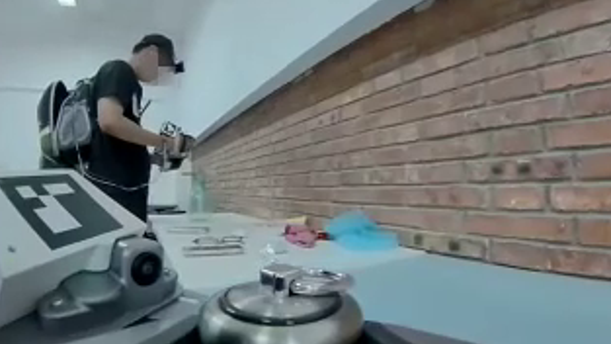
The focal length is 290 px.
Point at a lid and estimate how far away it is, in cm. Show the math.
Position in the image: (289, 294)
Opposite edges: (235, 287), (339, 305)
Size in pixels = √((339 - 235)² + (305 - 287)²) = 106 px
Physical size ≈ 3.2 cm
Depth = focal length · physical size / size in pixels = 290 · 3.2 / 106 = 8.8 cm
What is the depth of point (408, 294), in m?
0.445
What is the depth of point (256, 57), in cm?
138.5
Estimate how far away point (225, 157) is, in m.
2.279
